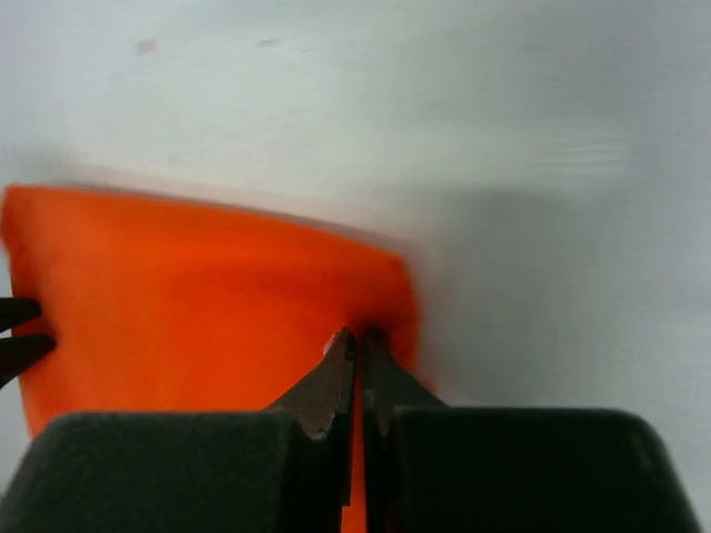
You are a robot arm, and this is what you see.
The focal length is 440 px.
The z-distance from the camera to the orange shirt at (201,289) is 175 millimeters.
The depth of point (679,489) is 32 millimeters.
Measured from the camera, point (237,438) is 33 millimeters away.
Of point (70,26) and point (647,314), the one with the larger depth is point (70,26).
